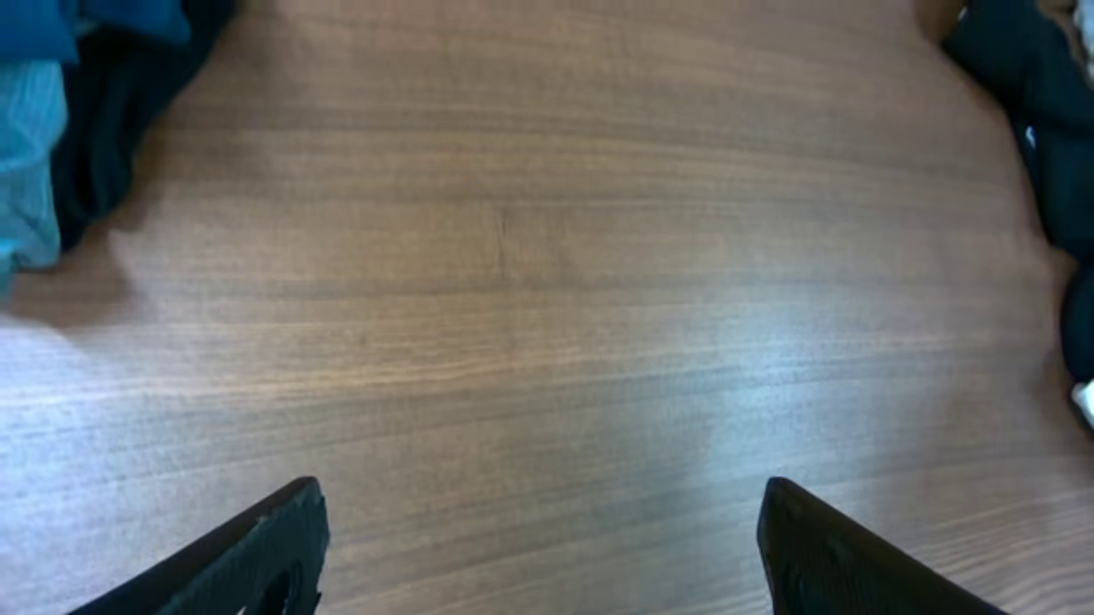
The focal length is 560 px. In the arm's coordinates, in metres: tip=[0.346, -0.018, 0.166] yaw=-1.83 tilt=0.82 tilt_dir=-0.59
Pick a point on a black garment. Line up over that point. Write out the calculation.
Black garment: pixel (130, 74)
Where the gripper would land: (413, 490)
Offset right in the picture ~ -0.137 m
Offset up in the picture ~ 0.166 m
Picture right, in the arm's axes = (cos(yaw), sin(yaw)) = (cos(-1.83), sin(-1.83)) = (-0.256, -0.967)
Picture up, in the arm's axes = (-sin(yaw), cos(yaw)) = (0.967, -0.256)
Move = offset right * picture right + offset up * picture up = -0.137 * (-0.256, -0.967) + 0.166 * (0.967, -0.256) = (0.196, 0.090) m
Target = tip + move = (0.346, -0.018) + (0.196, 0.090) = (0.542, 0.072) m
Distance to move = sqrt(0.196**2 + 0.090**2) = 0.216 m
Lined up to begin with (within 0.02 m)? 0.216 >= 0.02, so no
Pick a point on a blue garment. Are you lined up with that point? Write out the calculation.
Blue garment: pixel (31, 82)
Where the gripper would land: (413, 490)
Offset right in the picture ~ -0.154 m
Offset up in the picture ~ 0.138 m
Picture right, in the arm's axes = (cos(yaw), sin(yaw)) = (cos(-1.83), sin(-1.83)) = (-0.256, -0.967)
Picture up, in the arm's axes = (-sin(yaw), cos(yaw)) = (0.967, -0.256)
Move = offset right * picture right + offset up * picture up = -0.154 * (-0.256, -0.967) + 0.138 * (0.967, -0.256) = (0.173, 0.114) m
Target = tip + move = (0.346, -0.018) + (0.173, 0.114) = (0.519, 0.096) m
Distance to move = sqrt(0.173**2 + 0.114**2) = 0.207 m
Lined up (within 0.02 m)? 0.207 >= 0.02, so no
